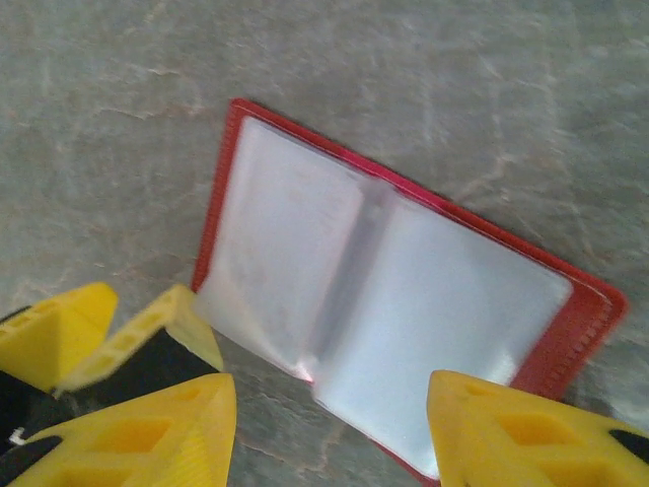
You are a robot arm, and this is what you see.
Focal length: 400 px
Q1. I'd like to know which is nearer the camera: the spot at pixel (256, 472) or the spot at pixel (316, 248).
A1. the spot at pixel (316, 248)

Q2. how far away is the spot at pixel (185, 333) from the camera in this shot
Use millimetres. Say it as you would aloud.
A2. one hundred fifty-four millimetres

Q3. Which is nearer to us in this shot, the spot at pixel (417, 35) or the spot at pixel (481, 447)?
A3. the spot at pixel (481, 447)

Q4. Range to the spot at pixel (360, 262)? Use millimetres. Say it as you would aloud.
A4. one hundred fifty-six millimetres

Q5. Estimate depth: the spot at pixel (440, 222). Use millimetres. Say it as you would aloud.
A5. one hundred thirty-four millimetres

Q6. need distance the spot at pixel (185, 333) to the spot at pixel (316, 248)
Use millimetres. Say it as you would aloud.
A6. sixty-two millimetres

